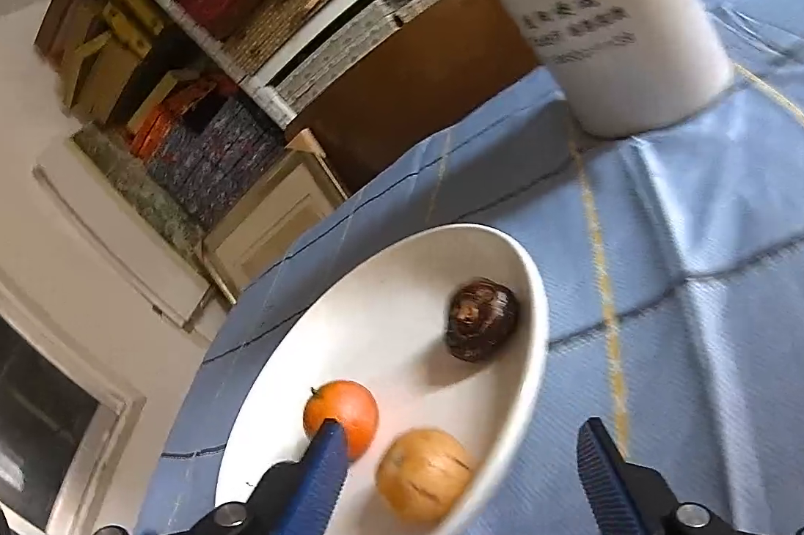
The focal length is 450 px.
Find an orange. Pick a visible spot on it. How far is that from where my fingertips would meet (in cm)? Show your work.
Where the fingertips would meet: at (468, 436), depth ≈ 12.9 cm
Orange: at (349, 402), depth ≈ 23.4 cm
Forward = object depth − fingertip depth = 23.4 − 12.9 = 10.5 cm
Right of the fingertips ≈ -6.3 cm
Down from the fingertips ≈ 1.2 cm
Straight-line distance = √(forward² + right² + down²) = √(10.5² + (-6.3)² + 1.2²) = 12.3 cm
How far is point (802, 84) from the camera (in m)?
0.206
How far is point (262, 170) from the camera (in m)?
1.320
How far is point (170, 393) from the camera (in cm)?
122.9
